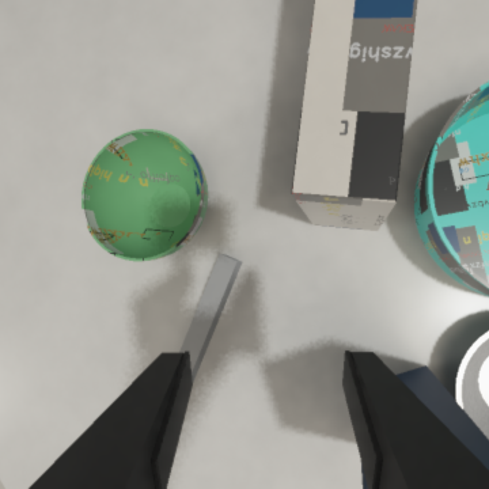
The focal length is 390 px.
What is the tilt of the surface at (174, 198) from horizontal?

0°.

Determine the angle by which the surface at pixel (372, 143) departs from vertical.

90°.

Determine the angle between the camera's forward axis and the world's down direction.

16°.

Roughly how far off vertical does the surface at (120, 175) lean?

31°.

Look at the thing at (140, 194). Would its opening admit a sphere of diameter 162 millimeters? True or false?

False.

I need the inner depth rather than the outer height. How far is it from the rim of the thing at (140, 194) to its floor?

52 millimeters.

